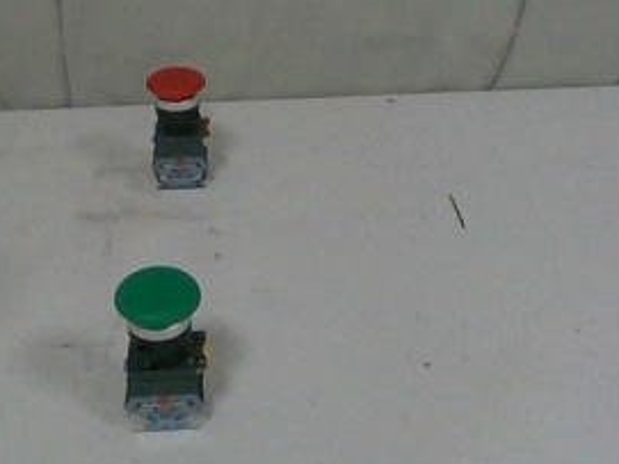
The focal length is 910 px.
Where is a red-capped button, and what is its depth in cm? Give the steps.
Pixel: (177, 83)
Edges: (147, 84), (204, 84)
Apparent size = 204 - 147 = 57 px
Physical size ≈ 3.7 cm
Depth = focal length × physical size / apparent size = 910 × 3.7 / 57 = 59.1 cm
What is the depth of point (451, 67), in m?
0.698
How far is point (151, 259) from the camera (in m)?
0.547
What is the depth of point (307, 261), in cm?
54.1
